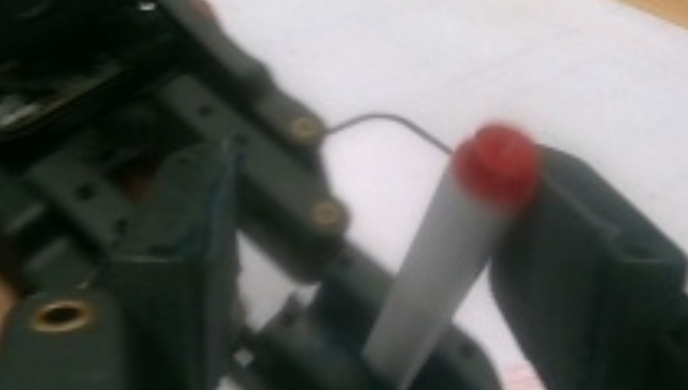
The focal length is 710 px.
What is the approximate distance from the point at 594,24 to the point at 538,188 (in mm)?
388

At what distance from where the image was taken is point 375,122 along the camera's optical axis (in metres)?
0.354

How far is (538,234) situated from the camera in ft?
0.291

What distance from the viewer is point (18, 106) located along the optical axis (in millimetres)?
134

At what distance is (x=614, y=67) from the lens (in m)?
0.401

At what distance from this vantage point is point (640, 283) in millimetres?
75

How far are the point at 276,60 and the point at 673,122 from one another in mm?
211

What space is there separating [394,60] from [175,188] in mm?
335

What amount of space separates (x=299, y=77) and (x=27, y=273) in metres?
0.279

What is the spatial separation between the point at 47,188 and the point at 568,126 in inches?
11.29

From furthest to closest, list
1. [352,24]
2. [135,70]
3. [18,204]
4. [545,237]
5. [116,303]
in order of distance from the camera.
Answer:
[352,24] > [135,70] > [18,204] > [545,237] > [116,303]

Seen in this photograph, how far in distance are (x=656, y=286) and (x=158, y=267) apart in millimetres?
50

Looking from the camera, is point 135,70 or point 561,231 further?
point 135,70

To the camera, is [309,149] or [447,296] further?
[309,149]

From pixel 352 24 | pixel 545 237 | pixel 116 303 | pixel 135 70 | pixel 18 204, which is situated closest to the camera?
pixel 116 303

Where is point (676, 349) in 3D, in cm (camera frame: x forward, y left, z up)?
(7.4, -3.3, -1.6)

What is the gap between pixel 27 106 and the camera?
134 mm

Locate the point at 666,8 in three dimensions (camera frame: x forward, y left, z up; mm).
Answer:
(491, -219, 128)

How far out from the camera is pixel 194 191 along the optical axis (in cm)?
8.1

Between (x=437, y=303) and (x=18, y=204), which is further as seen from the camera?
(x=18, y=204)

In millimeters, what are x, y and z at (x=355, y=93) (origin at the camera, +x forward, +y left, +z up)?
(379, -6, 54)

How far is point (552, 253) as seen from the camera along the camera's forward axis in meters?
0.086

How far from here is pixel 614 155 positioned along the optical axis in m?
0.341
